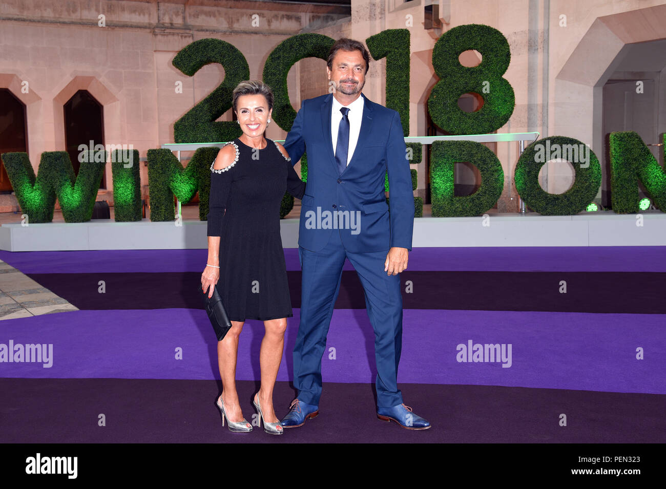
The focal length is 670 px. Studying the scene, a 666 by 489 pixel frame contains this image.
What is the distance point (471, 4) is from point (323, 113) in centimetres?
1385

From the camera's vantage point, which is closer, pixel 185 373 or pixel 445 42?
pixel 185 373

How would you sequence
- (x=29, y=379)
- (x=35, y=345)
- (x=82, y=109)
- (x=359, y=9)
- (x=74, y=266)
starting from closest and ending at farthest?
(x=29, y=379), (x=35, y=345), (x=74, y=266), (x=359, y=9), (x=82, y=109)

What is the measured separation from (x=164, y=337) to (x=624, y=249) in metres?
8.37

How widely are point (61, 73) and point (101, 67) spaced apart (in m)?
1.15

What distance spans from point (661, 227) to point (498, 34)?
4500 mm

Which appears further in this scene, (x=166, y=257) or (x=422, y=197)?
(x=422, y=197)

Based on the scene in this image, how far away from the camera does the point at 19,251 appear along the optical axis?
12.5 m

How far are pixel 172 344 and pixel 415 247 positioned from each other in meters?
7.05

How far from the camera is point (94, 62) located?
20.4m

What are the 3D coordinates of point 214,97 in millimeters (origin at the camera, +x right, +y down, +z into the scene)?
(-2194, -2741, 12508)

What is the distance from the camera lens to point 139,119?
20938 millimetres

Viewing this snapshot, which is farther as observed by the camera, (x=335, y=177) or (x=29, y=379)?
(x=29, y=379)

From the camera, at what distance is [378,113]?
12.8ft

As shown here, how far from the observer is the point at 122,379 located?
15.9 feet

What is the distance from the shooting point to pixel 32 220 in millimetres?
12812

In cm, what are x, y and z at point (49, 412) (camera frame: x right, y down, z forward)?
(-174, 103, 413)

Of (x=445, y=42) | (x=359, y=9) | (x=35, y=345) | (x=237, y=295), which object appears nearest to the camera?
(x=237, y=295)

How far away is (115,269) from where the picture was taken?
10156mm

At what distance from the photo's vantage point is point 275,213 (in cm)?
381

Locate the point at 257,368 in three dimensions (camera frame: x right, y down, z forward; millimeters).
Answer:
(-569, 944, 5105)

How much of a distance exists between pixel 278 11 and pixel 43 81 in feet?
24.8

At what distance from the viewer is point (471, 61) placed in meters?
17.0
